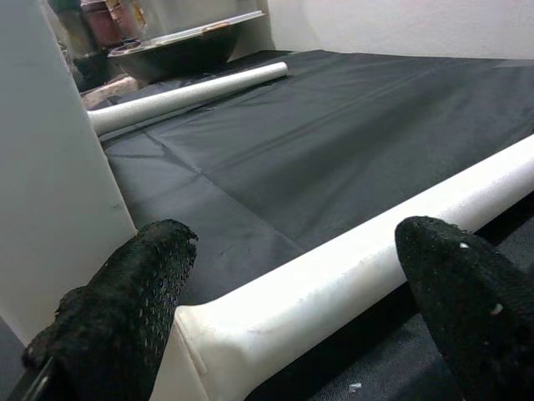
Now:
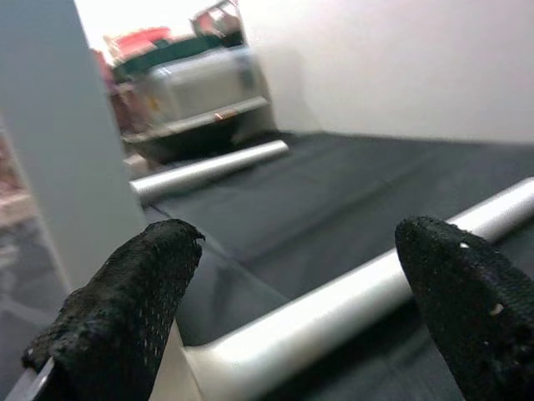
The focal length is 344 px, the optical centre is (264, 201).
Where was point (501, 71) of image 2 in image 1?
out of view
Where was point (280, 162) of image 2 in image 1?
[274, 81]
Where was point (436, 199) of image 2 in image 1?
[432, 116]
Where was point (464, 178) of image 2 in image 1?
[467, 95]
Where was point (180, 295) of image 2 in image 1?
on the gripper
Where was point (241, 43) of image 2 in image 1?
out of view
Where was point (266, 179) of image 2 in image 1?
[256, 98]
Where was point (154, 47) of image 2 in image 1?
out of view
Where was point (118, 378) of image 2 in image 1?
on the gripper
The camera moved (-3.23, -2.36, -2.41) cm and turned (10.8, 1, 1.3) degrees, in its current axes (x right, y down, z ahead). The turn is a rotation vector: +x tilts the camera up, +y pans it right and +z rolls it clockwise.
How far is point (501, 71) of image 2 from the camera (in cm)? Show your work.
Same point in image 1: out of view, so can't triangulate
Depth ~ 53.0 cm
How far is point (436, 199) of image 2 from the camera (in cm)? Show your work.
Same point in image 1: (432, 116)
Lens distortion: small
Corrected for the turn = (432, 116) rotated by (-10.8, -1, -1.3) degrees = (419, 179)
Parallax in y = 179 - 199 = -20 px
Pixels from centre = 179 - 201 = -22 px
Depth = (focal length * move down - pixels from centre * move ahead) / parallax = (344 * (-2.36) - (-22) * (-2.41)) / (-20) = (-811.84 - 53.02) / (-20) = -864.86 / (-20) = 43.2 cm
